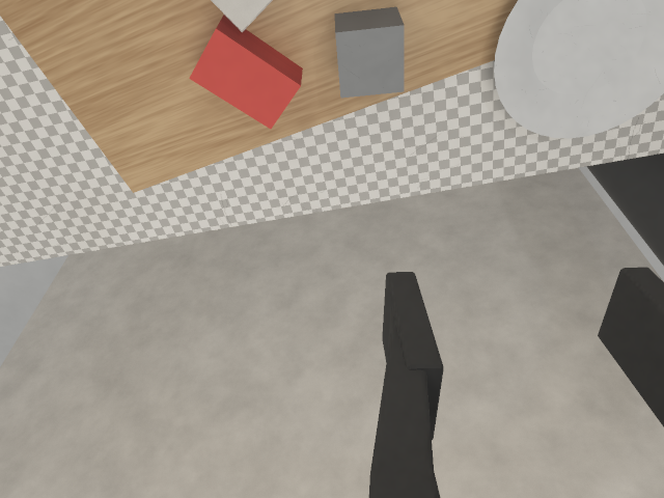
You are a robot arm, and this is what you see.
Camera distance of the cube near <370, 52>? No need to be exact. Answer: 36 centimeters.
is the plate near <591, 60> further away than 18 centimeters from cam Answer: Yes.
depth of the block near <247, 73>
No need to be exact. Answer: 38 centimeters.
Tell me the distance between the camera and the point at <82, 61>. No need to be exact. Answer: 41 centimeters.
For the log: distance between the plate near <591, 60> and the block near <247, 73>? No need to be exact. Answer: 28 centimeters.
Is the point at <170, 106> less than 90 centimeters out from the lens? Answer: Yes.
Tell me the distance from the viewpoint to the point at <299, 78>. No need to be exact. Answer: 40 centimeters.
